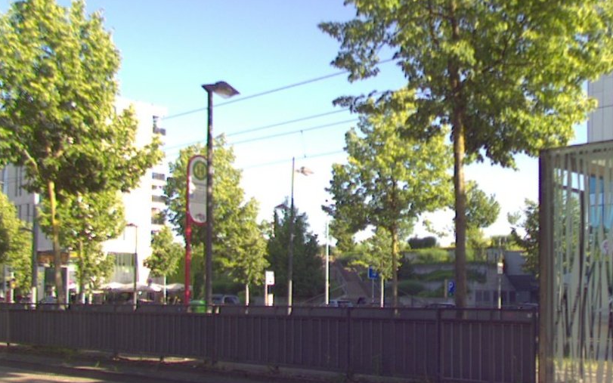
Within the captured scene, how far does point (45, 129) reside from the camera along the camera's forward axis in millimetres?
16145

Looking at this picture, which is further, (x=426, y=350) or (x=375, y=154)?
(x=375, y=154)

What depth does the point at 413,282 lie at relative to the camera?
60.3 meters

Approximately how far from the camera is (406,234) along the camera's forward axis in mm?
68866

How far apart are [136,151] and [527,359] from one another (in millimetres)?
10550

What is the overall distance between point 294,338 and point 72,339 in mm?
6026

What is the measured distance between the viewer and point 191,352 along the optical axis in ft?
40.1

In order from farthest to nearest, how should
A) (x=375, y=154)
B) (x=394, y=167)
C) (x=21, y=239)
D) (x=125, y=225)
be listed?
(x=21, y=239), (x=125, y=225), (x=375, y=154), (x=394, y=167)

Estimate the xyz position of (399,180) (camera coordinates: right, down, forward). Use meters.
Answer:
(2.89, -0.31, 23.26)

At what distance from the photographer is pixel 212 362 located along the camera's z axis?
39.7 feet

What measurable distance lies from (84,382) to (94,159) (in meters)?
5.41

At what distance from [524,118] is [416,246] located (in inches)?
2558

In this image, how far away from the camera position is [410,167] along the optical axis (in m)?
23.8

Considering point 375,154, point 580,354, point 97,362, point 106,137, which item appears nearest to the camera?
point 580,354

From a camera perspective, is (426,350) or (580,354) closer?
(580,354)

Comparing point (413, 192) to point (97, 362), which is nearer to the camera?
point (97, 362)

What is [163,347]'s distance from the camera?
12.7 metres

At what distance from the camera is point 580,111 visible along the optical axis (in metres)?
9.53

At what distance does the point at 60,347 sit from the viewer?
15.1 metres

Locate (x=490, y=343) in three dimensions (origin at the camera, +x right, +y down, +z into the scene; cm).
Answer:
(208, 166, 824)

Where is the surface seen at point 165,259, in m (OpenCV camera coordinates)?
(-9.65, 4.64, 52.91)

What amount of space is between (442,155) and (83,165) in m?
11.7

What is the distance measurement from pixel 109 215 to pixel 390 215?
19085mm
